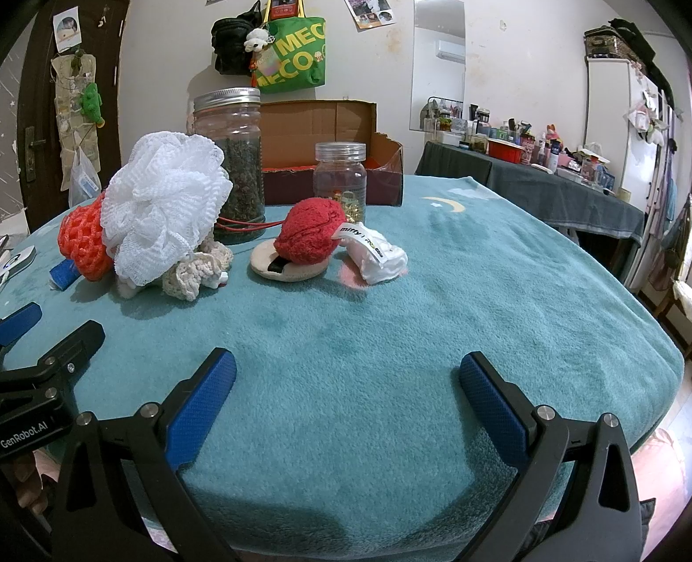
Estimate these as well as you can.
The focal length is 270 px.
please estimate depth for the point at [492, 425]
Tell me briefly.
It's roughly 7.2 centimeters from the lens.
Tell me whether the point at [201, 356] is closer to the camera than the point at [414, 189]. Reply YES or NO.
YES.
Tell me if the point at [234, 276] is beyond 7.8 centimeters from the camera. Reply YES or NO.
YES.
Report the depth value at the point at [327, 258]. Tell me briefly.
I'd say 15.8 centimeters.
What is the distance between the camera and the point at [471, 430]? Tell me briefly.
I'd say 8.2 centimeters.
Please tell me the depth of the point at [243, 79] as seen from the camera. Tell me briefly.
101.6 centimeters, roughly.
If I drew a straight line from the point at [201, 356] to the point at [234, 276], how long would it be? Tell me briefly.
Around 6.9 centimeters.
